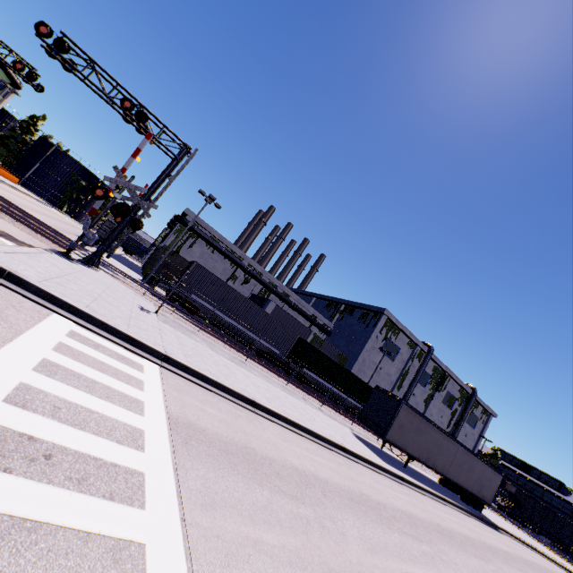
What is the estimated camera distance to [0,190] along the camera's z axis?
2689 cm

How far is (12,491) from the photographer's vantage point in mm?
2549

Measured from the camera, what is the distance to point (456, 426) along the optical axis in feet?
176

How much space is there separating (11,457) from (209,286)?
22.0 m

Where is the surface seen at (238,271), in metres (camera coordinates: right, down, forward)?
(-7.24, -2.23, 43.28)

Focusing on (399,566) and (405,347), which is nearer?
(399,566)

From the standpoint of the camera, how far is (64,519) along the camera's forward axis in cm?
261

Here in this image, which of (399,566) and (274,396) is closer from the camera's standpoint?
(399,566)

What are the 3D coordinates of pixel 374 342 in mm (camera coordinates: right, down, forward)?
(13611, 8636, 44219)

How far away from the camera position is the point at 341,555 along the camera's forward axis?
4.93 m

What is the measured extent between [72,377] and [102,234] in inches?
1444

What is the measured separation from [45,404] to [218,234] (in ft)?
127

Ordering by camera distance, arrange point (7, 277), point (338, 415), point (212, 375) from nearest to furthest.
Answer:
1. point (7, 277)
2. point (212, 375)
3. point (338, 415)

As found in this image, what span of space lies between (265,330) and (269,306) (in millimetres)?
10416

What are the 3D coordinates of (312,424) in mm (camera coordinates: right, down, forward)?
(1215, 6363, 13180)

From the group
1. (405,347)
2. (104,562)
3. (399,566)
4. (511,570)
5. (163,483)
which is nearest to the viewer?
(104,562)

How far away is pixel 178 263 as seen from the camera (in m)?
39.8

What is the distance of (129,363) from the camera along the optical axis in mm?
7020

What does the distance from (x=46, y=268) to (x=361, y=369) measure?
136 feet

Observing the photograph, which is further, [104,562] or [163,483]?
[163,483]

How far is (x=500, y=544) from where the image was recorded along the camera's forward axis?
16.6 m

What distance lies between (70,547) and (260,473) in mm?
4101

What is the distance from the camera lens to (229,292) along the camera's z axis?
25250 mm
